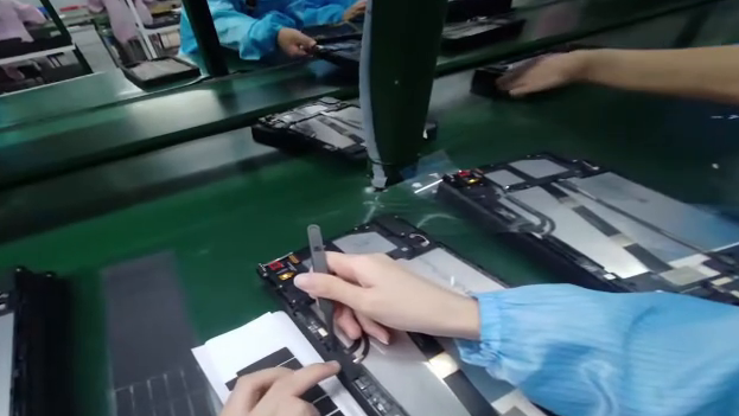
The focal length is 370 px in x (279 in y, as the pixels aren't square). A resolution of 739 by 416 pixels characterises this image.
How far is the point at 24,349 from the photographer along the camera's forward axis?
198 millimetres

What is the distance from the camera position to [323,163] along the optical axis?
0.529 meters

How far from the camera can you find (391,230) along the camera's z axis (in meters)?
0.353

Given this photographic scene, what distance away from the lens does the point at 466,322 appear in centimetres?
21.8

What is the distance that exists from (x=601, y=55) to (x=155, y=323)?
67.6cm

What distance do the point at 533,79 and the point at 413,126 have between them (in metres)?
0.352

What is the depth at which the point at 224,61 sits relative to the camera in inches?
34.21

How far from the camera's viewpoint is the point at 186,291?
30.6cm

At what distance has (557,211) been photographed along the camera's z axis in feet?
1.255

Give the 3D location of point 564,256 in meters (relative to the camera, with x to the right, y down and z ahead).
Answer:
(0.147, 0.053, 0.328)

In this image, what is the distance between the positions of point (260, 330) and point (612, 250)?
29.0 centimetres

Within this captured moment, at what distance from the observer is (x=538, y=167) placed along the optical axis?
44.9 cm

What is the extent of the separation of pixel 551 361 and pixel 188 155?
58.9 centimetres

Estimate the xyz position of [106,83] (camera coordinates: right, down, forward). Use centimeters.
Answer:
(-169.7, -108.9, 218.2)

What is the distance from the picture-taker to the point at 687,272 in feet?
1.049

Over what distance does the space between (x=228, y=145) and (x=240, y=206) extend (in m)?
0.226

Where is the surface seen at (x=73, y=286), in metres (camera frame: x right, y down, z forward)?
(-0.285, 0.100, 0.297)

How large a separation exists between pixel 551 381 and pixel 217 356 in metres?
0.210
